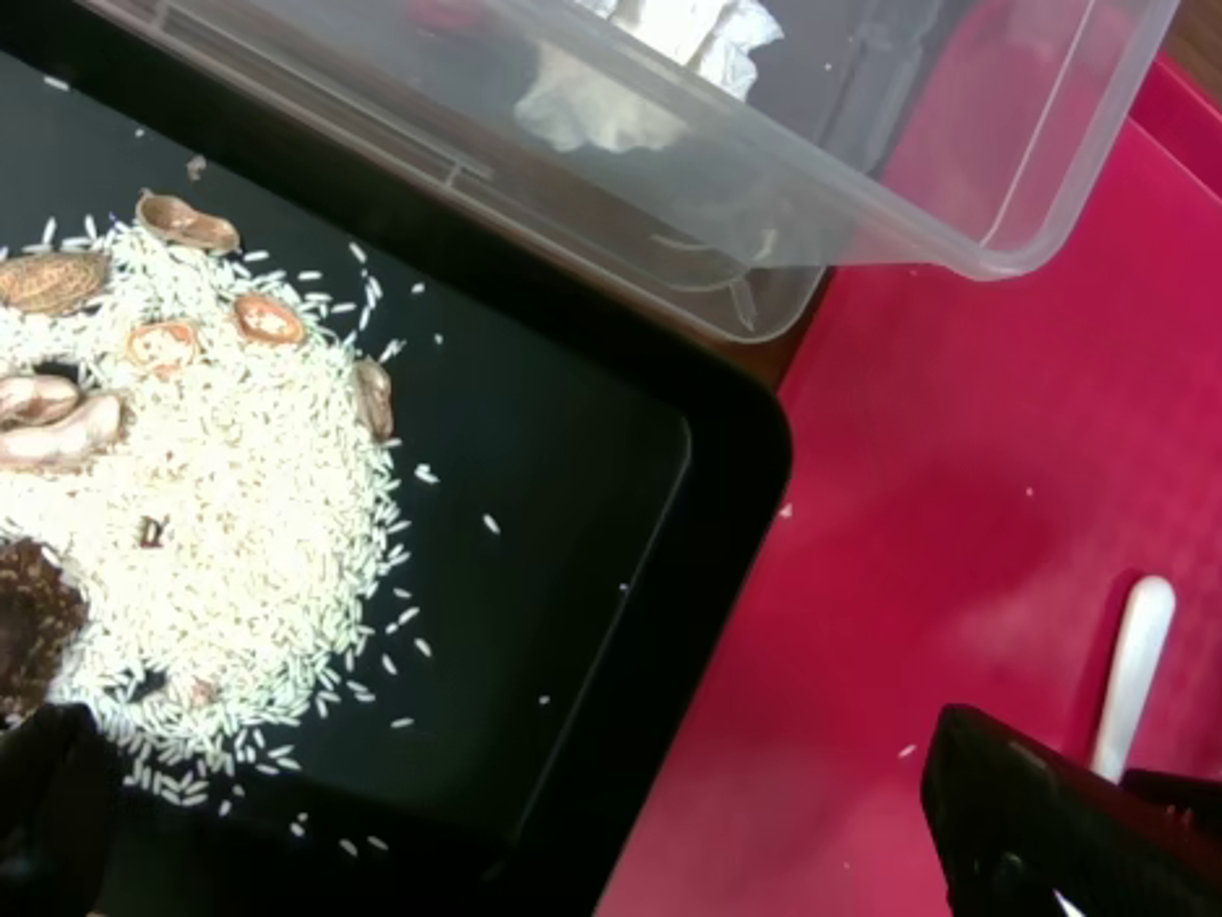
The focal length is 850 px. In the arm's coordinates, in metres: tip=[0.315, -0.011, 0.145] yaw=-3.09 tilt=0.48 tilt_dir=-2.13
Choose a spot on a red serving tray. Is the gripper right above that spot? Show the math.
Red serving tray: at (1074, 425)
Going straight down, the gripper lands at: (365, 533)
Error right in the image ≈ 0.264 m
Error up in the image ≈ 0.030 m
Image right, in the arm's axes = (cos(yaw), sin(yaw)) = (cos(-3.09), sin(-3.09)) = (-0.999, -0.052)
Image up, in the arm's axes = (-sin(yaw), cos(yaw)) = (0.052, -0.999)
Move = error right × image right + error up × image up = 0.264 × (-0.999, -0.052) + 0.030 × (0.052, -0.999) = (-0.262, -0.044) m
Target = tip + move = (0.315, -0.011) + (-0.262, -0.044) = (0.053, -0.055) m
Length of the move = √((-0.262)² + (-0.044)²) = 0.266 m
Lined up (within 0.02 m)? 0.266 ≥ 0.02, so no
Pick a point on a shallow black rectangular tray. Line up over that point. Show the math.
Shallow black rectangular tray: at (592, 436)
Going straight down, the gripper lands at: (365, 533)
Error right in the image ≈ 0.070 m
Error up in the image ≈ 0.027 m
Image right, in the arm's axes = (cos(yaw), sin(yaw)) = (cos(-3.09), sin(-3.09)) = (-0.999, -0.052)
Image up, in the arm's axes = (-sin(yaw), cos(yaw)) = (0.052, -0.999)
Move = error right × image right + error up × image up = 0.070 × (-0.999, -0.052) + 0.027 × (0.052, -0.999) = (-0.069, -0.031) m
Target = tip + move = (0.315, -0.011) + (-0.069, -0.031) = (0.246, -0.042) m
Length of the move = √((-0.069)² + (-0.031)²) = 0.076 m
Lined up before moving (within 0.02 m)? 0.076 ≥ 0.02, so no
